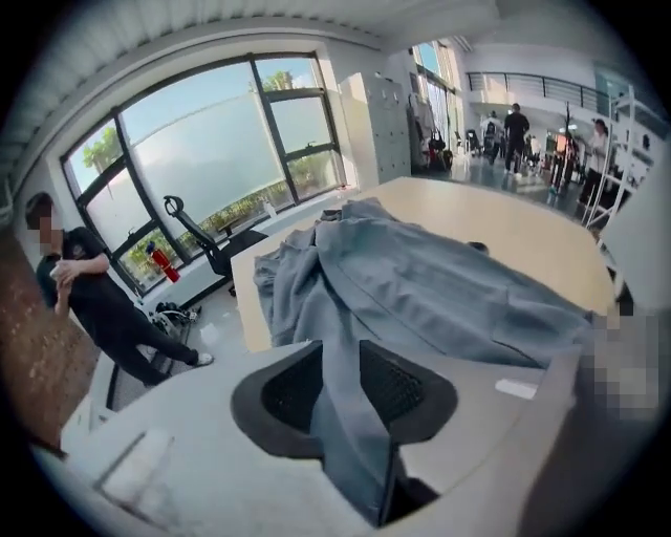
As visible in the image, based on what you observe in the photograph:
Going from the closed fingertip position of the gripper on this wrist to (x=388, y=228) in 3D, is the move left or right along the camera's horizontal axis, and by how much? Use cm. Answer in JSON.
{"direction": "right", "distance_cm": 10.5}

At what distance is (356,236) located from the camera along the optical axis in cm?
36.3

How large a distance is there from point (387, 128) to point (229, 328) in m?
2.879

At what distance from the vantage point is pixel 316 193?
227.7cm

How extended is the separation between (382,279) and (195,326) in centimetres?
194.2

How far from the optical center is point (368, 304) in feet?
0.796

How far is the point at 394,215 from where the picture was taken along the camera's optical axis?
0.498m

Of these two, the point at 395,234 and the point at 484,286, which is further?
the point at 395,234

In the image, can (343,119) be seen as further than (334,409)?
Yes

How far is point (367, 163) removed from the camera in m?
1.878

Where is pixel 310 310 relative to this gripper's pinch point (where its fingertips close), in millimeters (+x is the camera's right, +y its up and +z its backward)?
(-51, -19, -130)

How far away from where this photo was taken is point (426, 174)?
8.500ft

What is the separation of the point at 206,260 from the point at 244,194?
0.937 metres

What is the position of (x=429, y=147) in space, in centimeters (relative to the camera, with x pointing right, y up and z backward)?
(183.2, 237.7, -249.6)

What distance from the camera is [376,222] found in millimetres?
360

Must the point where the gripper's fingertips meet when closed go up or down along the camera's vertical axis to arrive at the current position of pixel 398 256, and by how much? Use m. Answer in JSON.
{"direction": "up", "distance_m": 0.071}

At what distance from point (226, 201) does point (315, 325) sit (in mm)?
2140

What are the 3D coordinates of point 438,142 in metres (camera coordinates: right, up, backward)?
(2.291, 2.814, -2.710)

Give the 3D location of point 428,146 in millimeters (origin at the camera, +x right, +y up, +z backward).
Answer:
(1770, 2344, -2438)

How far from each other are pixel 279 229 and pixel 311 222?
1475 mm

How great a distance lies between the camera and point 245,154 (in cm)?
152.1

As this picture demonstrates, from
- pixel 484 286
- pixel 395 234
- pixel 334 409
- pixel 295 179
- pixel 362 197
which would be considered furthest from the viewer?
pixel 295 179

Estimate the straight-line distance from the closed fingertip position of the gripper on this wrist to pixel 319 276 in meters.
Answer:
0.210

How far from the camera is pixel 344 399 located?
154mm

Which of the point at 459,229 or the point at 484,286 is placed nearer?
the point at 484,286

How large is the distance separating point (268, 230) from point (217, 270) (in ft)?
2.624

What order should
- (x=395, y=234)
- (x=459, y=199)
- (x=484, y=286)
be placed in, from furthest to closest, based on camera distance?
(x=459, y=199)
(x=395, y=234)
(x=484, y=286)
